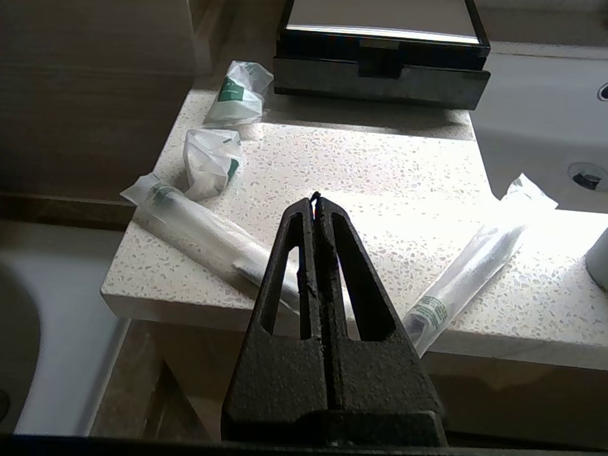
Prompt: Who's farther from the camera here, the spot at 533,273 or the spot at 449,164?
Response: The spot at 449,164

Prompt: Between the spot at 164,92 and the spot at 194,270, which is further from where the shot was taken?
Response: The spot at 164,92

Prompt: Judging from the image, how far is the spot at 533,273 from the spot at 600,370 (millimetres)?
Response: ~82mm

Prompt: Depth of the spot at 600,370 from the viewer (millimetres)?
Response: ~310mm

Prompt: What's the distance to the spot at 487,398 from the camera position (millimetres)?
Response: ~369mm

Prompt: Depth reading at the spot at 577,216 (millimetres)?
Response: ~360mm

